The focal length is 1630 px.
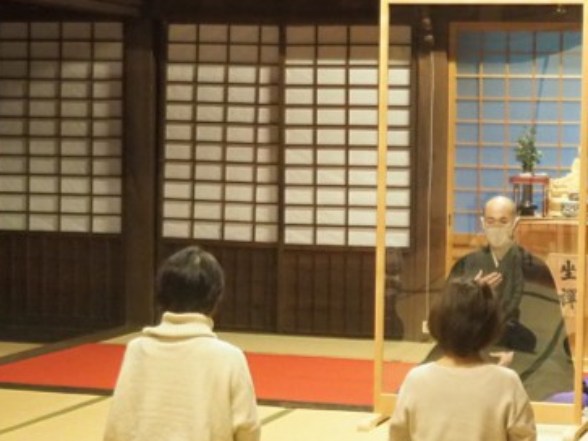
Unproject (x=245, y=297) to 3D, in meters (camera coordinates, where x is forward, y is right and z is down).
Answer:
(9.40, -0.28, 0.44)

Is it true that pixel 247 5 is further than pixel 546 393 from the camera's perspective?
Yes

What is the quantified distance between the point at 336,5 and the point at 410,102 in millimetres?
690

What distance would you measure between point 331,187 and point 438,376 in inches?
205

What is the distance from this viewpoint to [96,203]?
9.73 meters

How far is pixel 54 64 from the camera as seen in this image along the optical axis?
975 cm

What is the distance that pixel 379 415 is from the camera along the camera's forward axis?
20.9 ft

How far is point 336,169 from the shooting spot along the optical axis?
364 inches

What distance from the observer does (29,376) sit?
7.47 metres

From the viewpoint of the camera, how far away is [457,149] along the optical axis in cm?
693

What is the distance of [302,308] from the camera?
9.27m

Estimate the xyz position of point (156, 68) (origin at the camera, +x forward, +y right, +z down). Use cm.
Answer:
(946, -79, -88)

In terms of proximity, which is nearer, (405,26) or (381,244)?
(381,244)

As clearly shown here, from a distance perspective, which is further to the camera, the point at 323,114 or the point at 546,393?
the point at 323,114

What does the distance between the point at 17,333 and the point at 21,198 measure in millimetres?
1144

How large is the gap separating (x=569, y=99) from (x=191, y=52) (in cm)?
365

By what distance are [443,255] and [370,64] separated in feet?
10.3

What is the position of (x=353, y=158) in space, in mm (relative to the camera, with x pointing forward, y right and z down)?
(9207, 339, -353)

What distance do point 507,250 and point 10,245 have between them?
4640 mm

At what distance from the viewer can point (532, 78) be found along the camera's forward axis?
6453 millimetres

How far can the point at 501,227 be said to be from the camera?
19.8 feet
